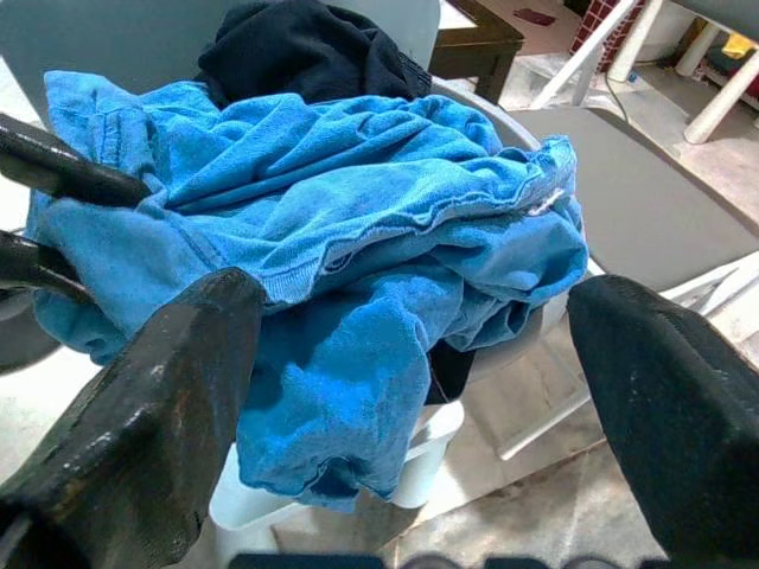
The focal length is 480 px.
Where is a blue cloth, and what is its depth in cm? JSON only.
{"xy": [394, 231], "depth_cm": 16.7}
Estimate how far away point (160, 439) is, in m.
0.06
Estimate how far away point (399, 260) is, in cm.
17.6
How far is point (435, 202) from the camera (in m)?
0.17
